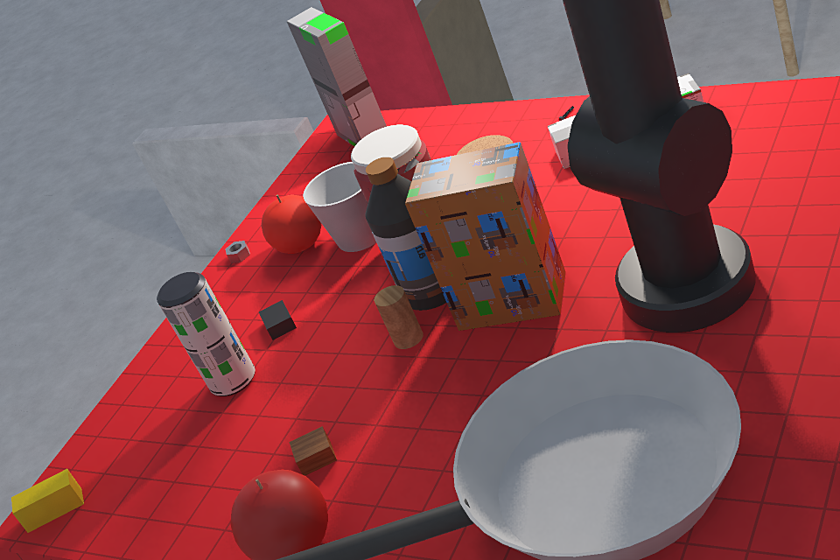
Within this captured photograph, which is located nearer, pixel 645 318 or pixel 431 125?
pixel 645 318

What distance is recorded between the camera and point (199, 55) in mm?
4333

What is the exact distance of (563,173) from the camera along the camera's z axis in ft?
4.699

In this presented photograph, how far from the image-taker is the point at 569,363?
3.664ft

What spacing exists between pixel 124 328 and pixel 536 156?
183.9cm

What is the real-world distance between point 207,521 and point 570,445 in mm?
351

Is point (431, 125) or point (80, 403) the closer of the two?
point (431, 125)

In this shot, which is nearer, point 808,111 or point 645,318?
point 645,318

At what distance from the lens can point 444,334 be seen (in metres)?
1.272

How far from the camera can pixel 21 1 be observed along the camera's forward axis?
557.4 centimetres

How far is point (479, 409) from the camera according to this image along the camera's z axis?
1096 mm

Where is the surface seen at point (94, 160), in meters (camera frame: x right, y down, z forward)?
(-1.030, -0.377, 3.939)

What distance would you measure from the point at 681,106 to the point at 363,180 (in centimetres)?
40.2

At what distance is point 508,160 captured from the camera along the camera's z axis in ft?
3.849

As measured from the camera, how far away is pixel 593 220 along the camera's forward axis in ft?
4.394

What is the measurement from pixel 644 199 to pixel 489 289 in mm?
211

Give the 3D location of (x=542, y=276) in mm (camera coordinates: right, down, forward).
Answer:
(119, -4, 1205)
